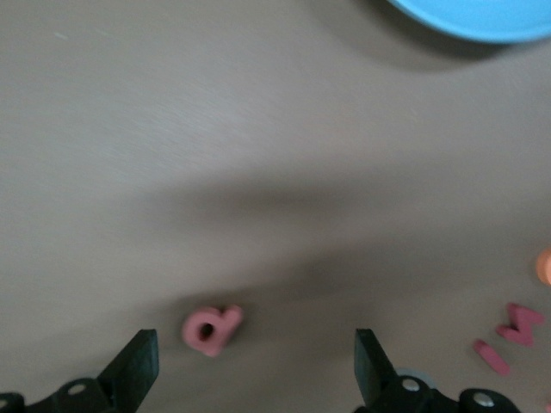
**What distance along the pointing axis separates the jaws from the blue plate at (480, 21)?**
37 millimeters.

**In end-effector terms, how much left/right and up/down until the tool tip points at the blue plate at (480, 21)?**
Right by 125 millimeters / up by 166 millimeters.

